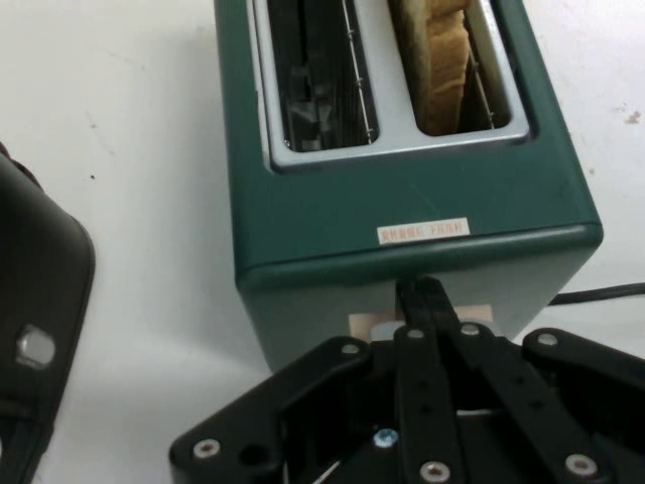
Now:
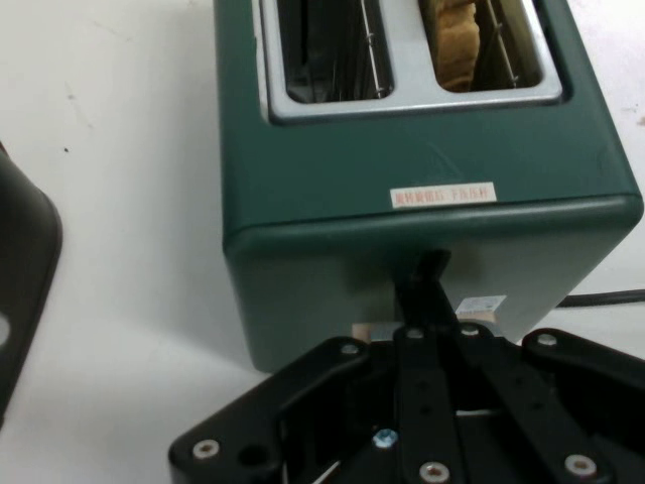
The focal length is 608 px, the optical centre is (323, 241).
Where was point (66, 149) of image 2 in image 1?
[92, 176]
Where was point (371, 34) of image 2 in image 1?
[360, 79]
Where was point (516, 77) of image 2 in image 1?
[492, 112]
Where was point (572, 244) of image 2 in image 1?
[542, 265]
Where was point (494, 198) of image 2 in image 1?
[467, 231]
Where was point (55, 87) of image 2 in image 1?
[78, 117]
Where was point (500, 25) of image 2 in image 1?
[477, 64]
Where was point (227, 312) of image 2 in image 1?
[245, 321]
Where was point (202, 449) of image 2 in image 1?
on the gripper
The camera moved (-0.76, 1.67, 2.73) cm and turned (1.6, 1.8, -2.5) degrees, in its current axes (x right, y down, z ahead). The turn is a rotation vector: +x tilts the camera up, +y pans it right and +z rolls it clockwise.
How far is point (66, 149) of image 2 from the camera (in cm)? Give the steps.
Same point in image 1: (92, 176)
Lens distortion: small
Without the rotation = (92, 176) rotated by (-1.6, -1.8, 2.5) degrees = (73, 182)
Parallax in y = 182 - 149 = 33 px
Pixels from centre = 182 - 241 = -59 px
Depth = (focal length * move down - pixels from centre * move ahead) / parallax = (608 * 1.67 - (-59) * 2.73) / 33 = (1015.36 - (-161.07)) / 33 = 1176.43 / 33 = 35.6 cm
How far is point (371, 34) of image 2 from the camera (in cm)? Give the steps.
Same point in image 1: (360, 79)
Lens distortion: small
Without the rotation = (360, 79) rotated by (-1.6, -1.8, 2.5) degrees = (347, 99)
Parallax in y = 99 - 34 = 65 px
Pixels from centre = 99 - 241 = -142 px
Depth = (focal length * move down - pixels from centre * move ahead) / parallax = (608 * 1.67 - (-142) * 2.73) / 65 = (1015.36 - (-387.66)) / 65 = 1403.02 / 65 = 21.6 cm
